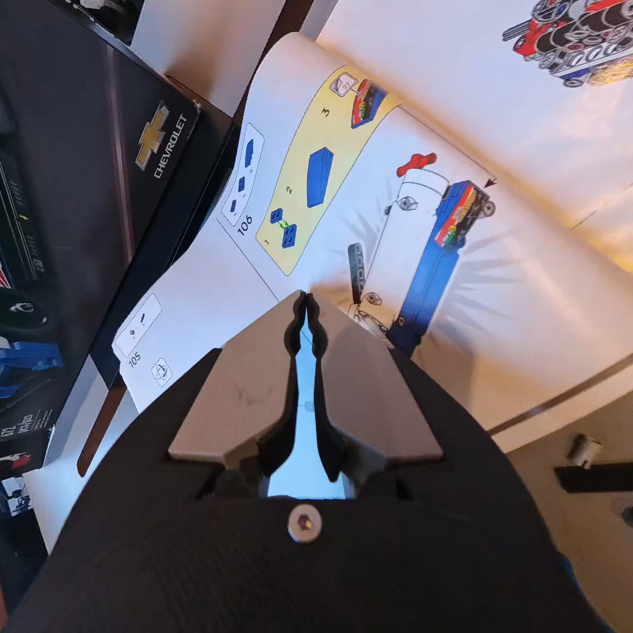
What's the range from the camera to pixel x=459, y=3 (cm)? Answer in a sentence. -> Along the camera's viewing axis, pixel x=459, y=3 is 12 centimeters out.
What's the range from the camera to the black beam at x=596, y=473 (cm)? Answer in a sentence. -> Along the camera's viewing axis, the black beam at x=596, y=473 is 10 centimeters out.
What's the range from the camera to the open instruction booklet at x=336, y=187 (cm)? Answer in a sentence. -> Along the camera's viewing axis, the open instruction booklet at x=336, y=187 is 13 centimeters out.
